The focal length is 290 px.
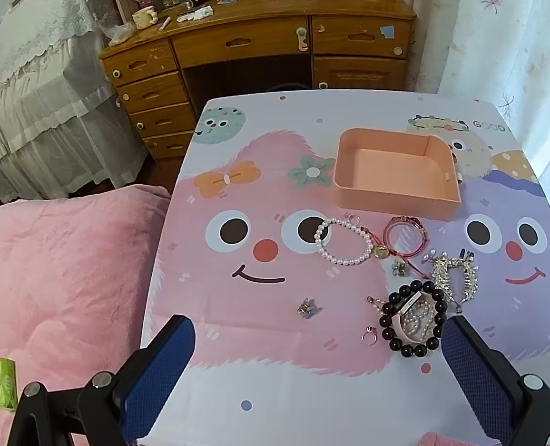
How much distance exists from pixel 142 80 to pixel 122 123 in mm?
309

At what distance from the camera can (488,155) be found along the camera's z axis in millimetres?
428

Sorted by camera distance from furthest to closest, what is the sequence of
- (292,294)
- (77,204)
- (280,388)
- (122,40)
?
(122,40), (77,204), (292,294), (280,388)

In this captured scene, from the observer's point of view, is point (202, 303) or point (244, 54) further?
point (244, 54)

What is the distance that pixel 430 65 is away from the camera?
2.182ft

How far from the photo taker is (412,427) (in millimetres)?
244

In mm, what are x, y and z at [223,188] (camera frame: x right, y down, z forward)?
(-83, -56, 466)

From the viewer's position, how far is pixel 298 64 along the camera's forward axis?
3.530 ft

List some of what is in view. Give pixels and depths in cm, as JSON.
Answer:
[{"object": "worktop", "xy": [279, 431], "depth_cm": 27.0}]

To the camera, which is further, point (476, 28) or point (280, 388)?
point (476, 28)

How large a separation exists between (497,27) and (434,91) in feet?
0.935

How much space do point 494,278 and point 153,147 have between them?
4.742ft

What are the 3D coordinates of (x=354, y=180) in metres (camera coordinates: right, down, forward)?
(0.120, -0.065, 0.432)

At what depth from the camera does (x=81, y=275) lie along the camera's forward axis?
57.7 centimetres

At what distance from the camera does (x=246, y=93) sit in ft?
4.653

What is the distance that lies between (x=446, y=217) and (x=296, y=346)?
0.892 ft

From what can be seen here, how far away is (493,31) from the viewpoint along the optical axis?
0.406 meters

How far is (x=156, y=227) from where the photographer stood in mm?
670
